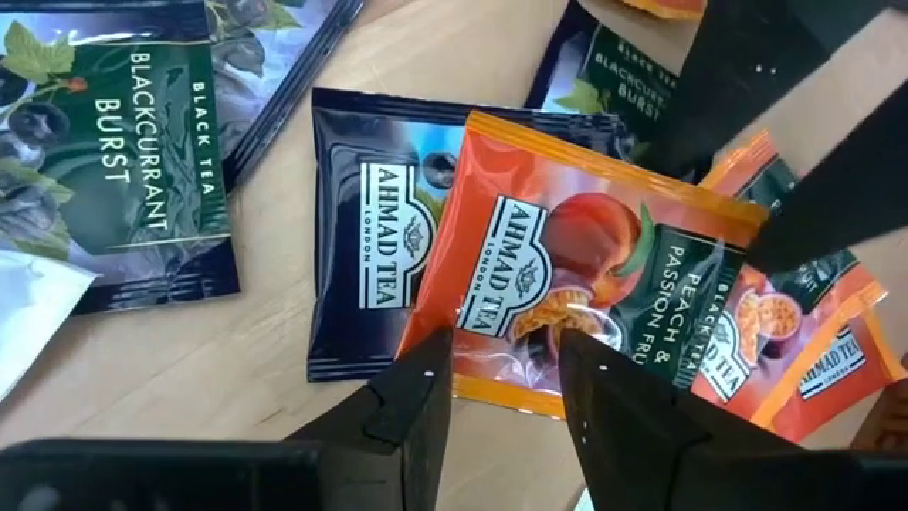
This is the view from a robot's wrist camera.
**Question:** Scanning sideways across the image, starting from which edge, left or right, would the orange peach tea packet located at (789,310) turn up later? Answer in JSON.
**Answer:** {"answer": "left"}

**Question:** To switch this shot from landscape to portrait, suppose you rotate it a quarter turn to the right, clockwise. Would the orange-red packet located at (588,246) then sit below or above the orange peach tea packet located at (789,310)? Answer in JSON.
**Answer:** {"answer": "above"}

